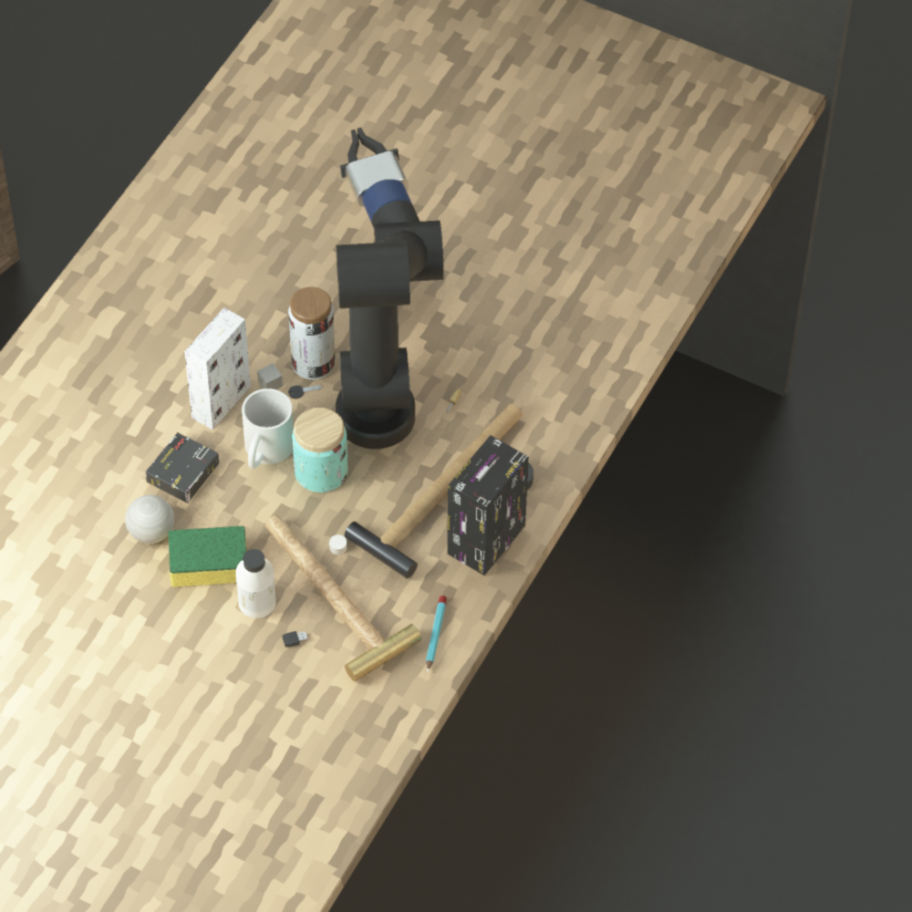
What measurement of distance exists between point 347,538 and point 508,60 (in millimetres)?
934

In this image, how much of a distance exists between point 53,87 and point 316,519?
178.8 cm

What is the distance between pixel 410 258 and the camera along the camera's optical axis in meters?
4.241

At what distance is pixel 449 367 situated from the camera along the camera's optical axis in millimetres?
4481

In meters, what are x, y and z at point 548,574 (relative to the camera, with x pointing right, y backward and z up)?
(0.157, -5.211, -0.200)

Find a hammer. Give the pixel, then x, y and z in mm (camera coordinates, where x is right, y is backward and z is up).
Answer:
(424, 503), at (-44, -4313, -67)

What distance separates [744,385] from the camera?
5.441 metres

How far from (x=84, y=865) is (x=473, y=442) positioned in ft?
2.738

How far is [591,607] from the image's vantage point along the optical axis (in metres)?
5.173

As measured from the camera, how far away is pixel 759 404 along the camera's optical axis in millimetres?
5418

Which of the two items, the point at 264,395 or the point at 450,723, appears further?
the point at 450,723

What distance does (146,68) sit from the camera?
5857mm

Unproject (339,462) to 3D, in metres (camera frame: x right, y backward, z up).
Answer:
(-0.163, -4.308, -0.010)

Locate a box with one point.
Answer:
(218,368)

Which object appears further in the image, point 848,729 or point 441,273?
point 848,729

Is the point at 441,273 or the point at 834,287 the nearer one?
the point at 441,273

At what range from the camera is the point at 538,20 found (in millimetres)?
4873

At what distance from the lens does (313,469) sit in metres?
4.300

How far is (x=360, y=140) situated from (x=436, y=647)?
0.809m
